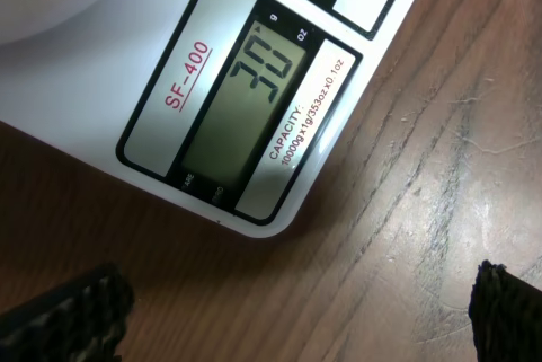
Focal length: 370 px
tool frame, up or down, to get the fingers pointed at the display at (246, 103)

Up

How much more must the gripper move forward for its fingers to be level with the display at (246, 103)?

Approx. 4.5 cm

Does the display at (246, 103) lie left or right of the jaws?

Left

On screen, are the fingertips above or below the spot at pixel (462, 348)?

Above

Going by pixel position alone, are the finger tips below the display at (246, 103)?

Yes

